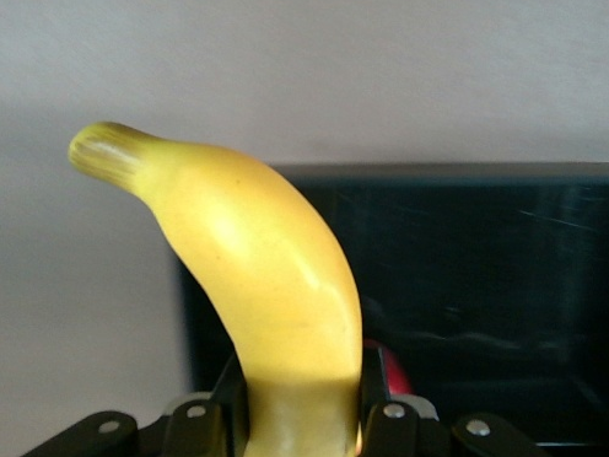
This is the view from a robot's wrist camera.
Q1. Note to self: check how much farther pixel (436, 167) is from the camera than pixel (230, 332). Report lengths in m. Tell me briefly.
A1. 0.169 m, approximately.

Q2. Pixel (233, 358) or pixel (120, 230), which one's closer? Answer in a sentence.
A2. Pixel (233, 358) is closest.

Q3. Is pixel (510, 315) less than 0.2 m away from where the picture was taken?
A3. No.

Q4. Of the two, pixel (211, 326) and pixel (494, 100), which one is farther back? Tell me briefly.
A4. Pixel (211, 326).

